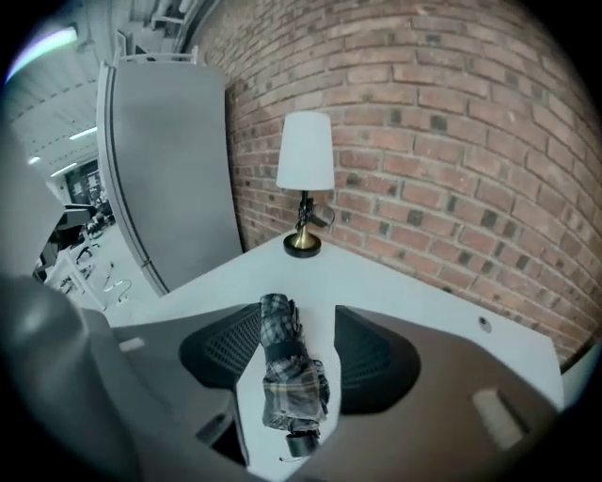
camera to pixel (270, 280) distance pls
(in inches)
14.2 inches
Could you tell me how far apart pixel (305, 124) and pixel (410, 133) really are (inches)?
9.7 inches
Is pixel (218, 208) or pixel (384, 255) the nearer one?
pixel (384, 255)
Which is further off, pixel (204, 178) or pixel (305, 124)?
pixel (204, 178)
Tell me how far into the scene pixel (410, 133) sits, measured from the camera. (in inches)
9.4 inches
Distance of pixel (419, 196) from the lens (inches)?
11.1 inches
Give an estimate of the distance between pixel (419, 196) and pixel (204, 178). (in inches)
31.4 inches
